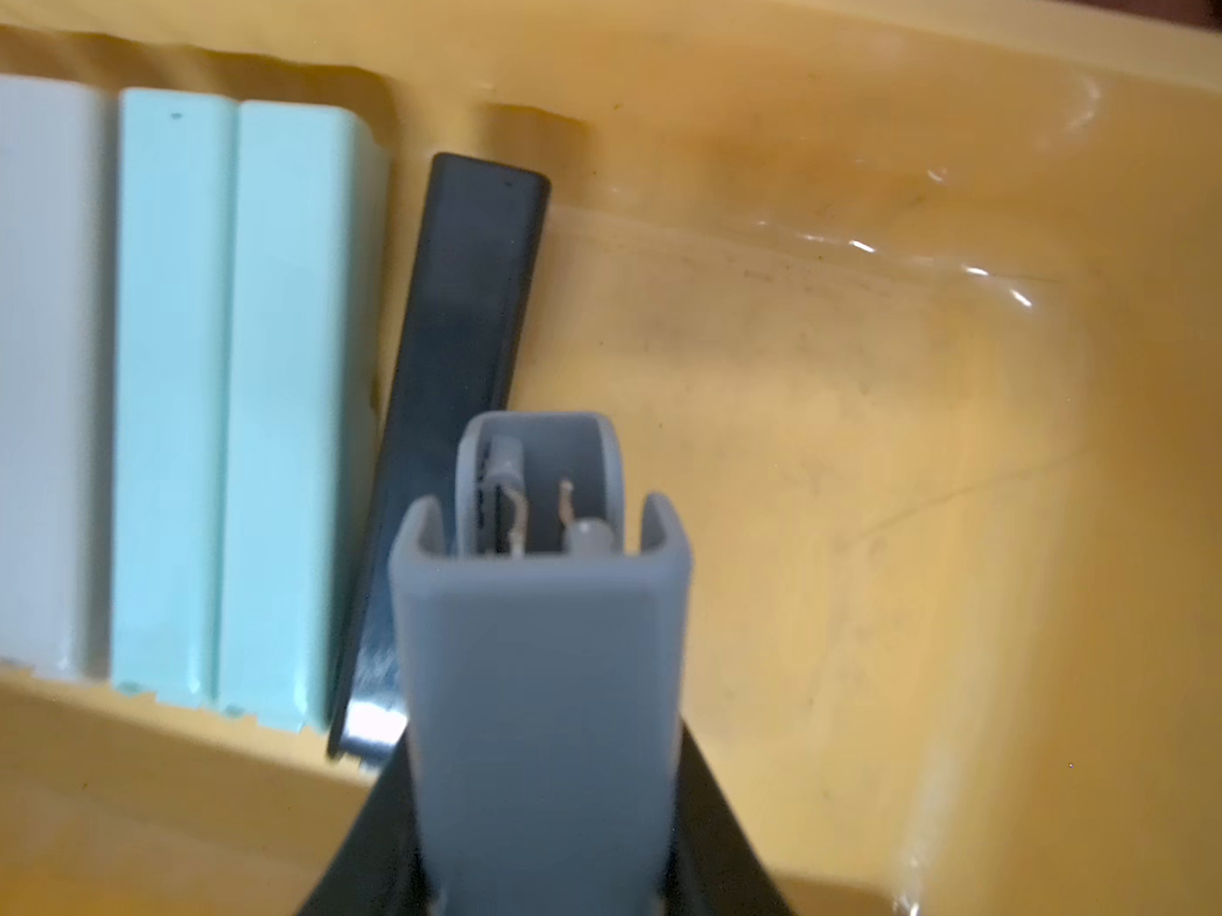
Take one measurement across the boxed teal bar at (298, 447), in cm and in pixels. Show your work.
Physical span ≈ 13.0 cm
Edges: (286, 728), (314, 107)
Span in pixels = √((314 − 286)² + (728 − 107)²) = 622 px
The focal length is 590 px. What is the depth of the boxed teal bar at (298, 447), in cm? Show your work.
Distance from the camera = focal length × physical span ÷ span in pixels = 590 × 13.0 ÷ 622 = 12.3 cm
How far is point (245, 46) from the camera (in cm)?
13.6
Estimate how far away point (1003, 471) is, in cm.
15.9
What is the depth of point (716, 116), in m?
0.125
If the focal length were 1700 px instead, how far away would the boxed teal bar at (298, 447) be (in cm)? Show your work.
Distance from the camera = focal length × physical span ÷ span in pixels = 1700 × 13.0 ÷ 622 = 35.5 cm
